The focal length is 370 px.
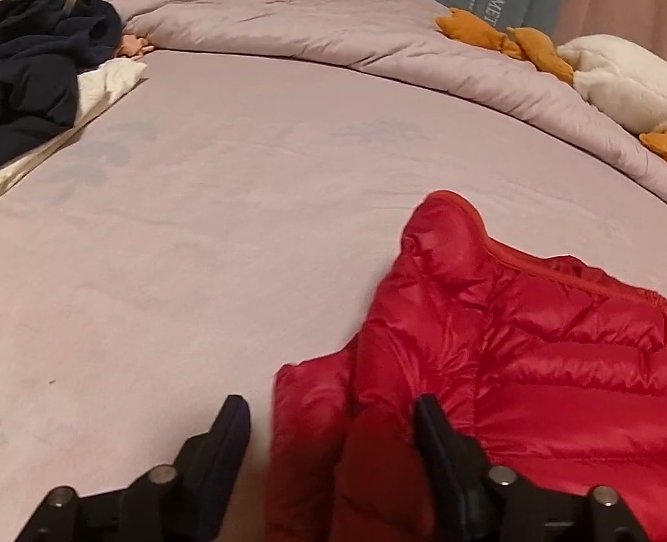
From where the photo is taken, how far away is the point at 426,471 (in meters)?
0.085

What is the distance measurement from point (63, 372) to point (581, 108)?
0.753 metres

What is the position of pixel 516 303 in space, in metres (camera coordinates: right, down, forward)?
(0.087, 0.014, 0.159)

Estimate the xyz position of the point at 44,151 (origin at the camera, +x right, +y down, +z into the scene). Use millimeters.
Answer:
(-286, -129, 269)

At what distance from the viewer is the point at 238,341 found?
7.00 inches

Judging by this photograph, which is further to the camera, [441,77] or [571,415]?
[441,77]

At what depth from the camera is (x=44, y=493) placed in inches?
4.08

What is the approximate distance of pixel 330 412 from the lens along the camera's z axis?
0.119 m

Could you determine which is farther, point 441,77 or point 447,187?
point 441,77

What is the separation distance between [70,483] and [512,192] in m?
0.405

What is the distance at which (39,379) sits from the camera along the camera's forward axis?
0.140m

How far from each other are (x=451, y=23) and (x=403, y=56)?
1.089 ft

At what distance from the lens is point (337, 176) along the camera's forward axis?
0.292 meters

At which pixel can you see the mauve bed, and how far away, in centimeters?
(152, 291), 19.0 centimeters

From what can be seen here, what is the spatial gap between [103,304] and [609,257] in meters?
0.427

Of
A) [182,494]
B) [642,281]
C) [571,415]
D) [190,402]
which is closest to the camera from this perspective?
[182,494]

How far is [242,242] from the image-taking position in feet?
0.742

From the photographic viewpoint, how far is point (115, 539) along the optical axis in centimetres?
5.6
